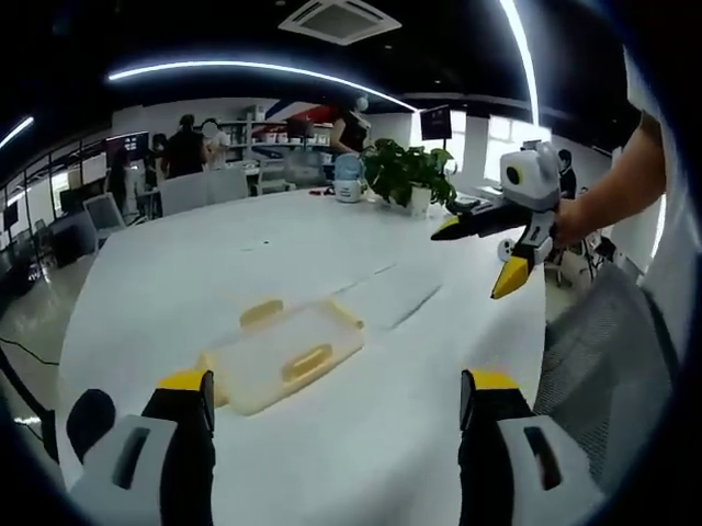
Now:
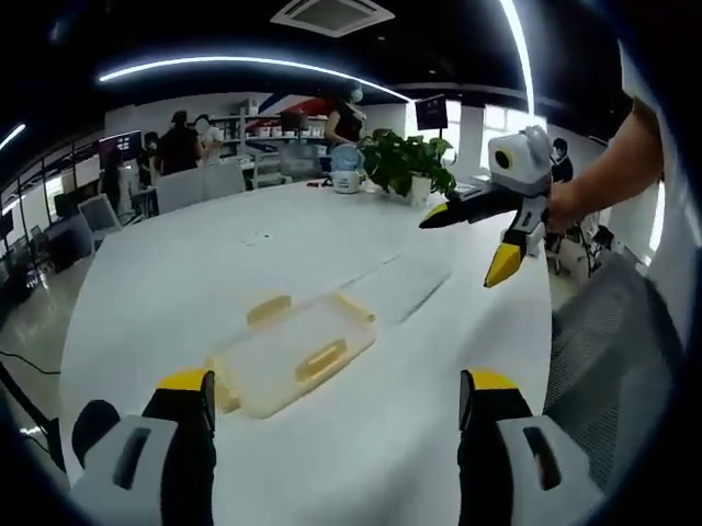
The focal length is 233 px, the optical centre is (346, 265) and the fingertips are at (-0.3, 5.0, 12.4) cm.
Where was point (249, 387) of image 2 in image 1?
[238, 386]
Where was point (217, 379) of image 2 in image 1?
[215, 379]
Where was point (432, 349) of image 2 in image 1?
[421, 355]
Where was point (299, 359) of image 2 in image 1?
[286, 361]
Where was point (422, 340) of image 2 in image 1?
[411, 347]
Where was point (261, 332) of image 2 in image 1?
[254, 334]
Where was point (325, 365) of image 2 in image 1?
[311, 367]
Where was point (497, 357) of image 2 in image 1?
[486, 366]
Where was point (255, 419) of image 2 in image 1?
[240, 415]
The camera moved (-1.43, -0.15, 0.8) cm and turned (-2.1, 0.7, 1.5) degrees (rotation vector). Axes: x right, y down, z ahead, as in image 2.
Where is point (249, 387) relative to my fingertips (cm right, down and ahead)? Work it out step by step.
Same point in image 1: (238, 386)
Lens distortion: too large to triangulate
Estimated depth ~ 19.0 cm
Right of the camera ~ -9.4 cm
Down from the camera ~ 11.9 cm
Offset = (right, down, depth) - fingertips = (-9.4, 11.9, 19.0) - (-0.3, 5.0, 12.4) = (-9.1, 6.9, 6.6) cm
Would the fingertips close on that exact spot? no
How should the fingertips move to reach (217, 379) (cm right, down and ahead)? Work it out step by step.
Same point in image 1: (215, 379)
Lens distortion: too large to triangulate
Estimated depth ~ 18.2 cm
Right of the camera ~ -12.5 cm
Down from the camera ~ 11.2 cm
Offset = (right, down, depth) - fingertips = (-12.5, 11.2, 18.2) - (-0.3, 5.0, 12.4) = (-12.2, 6.2, 5.8) cm
Would the fingertips close on that exact spot? no
